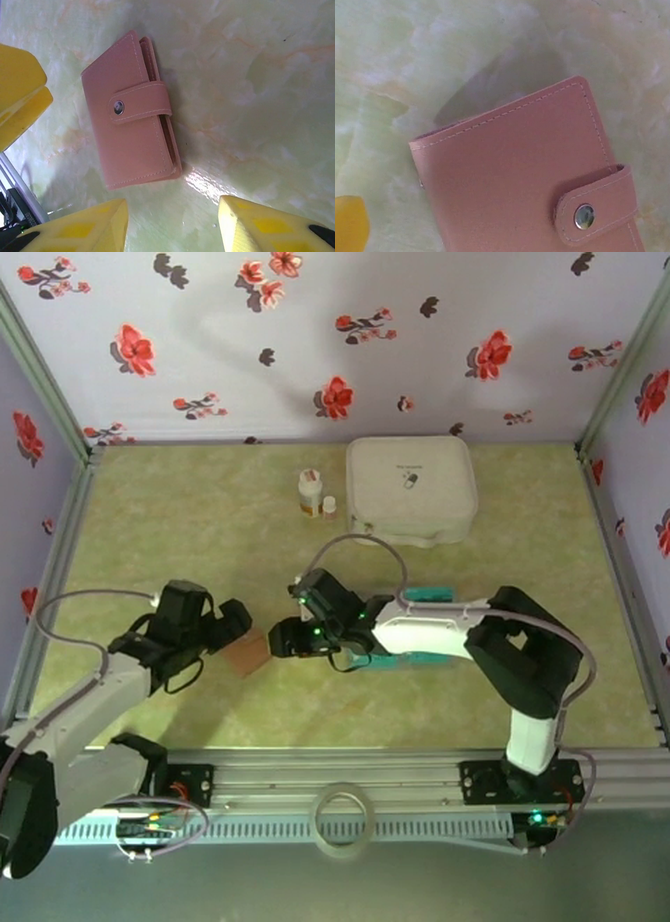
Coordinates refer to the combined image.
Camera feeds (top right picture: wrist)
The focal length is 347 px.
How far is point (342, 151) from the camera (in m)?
0.122
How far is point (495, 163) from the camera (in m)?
0.127
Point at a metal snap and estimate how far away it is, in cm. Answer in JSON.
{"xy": [584, 216], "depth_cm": 13.7}
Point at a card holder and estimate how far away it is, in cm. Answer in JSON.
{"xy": [534, 201], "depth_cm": 13.2}
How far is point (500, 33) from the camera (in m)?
0.147
